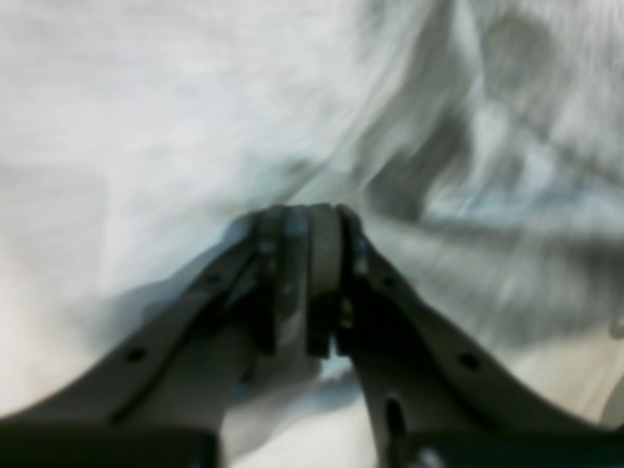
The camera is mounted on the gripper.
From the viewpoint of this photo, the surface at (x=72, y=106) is 9.6 cm away.
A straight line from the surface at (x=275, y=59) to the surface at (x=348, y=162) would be 4.2 cm long.
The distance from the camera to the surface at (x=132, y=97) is 10.1 cm.
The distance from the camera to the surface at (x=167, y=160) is 10.9 cm.
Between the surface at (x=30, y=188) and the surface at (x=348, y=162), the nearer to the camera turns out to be the surface at (x=30, y=188).
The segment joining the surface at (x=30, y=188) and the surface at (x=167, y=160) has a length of 3.7 cm.
